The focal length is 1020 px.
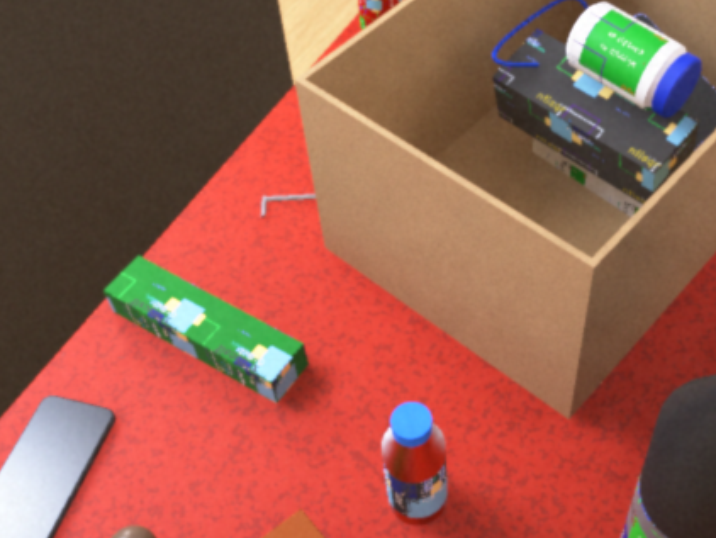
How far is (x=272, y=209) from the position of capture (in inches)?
41.45

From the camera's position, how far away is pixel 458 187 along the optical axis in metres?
0.765

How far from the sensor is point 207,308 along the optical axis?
0.940m

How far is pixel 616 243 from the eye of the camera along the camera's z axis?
2.341ft

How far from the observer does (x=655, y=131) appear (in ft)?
2.914

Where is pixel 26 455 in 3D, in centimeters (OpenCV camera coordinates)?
(-27.7, 15.7, 89.7)

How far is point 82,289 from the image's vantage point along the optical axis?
5.008 ft

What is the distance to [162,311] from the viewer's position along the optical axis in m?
0.942

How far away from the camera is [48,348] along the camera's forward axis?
151.0 centimetres

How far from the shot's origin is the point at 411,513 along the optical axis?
81.4 cm
